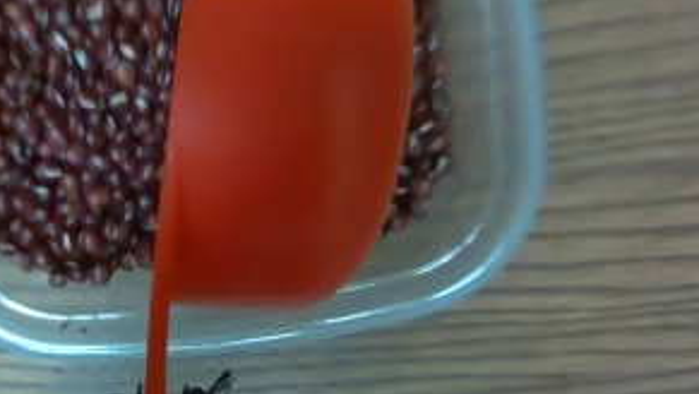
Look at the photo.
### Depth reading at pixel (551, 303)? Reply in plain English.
About 288 millimeters.

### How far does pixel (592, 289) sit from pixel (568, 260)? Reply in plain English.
Around 13 millimeters, point to point.

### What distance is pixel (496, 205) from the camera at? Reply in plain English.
I'd estimate 204 millimeters.

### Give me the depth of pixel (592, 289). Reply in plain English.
The depth is 290 millimeters.

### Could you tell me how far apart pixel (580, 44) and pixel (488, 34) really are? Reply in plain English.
About 83 millimeters.

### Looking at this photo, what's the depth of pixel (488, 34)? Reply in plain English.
Close to 199 millimeters.

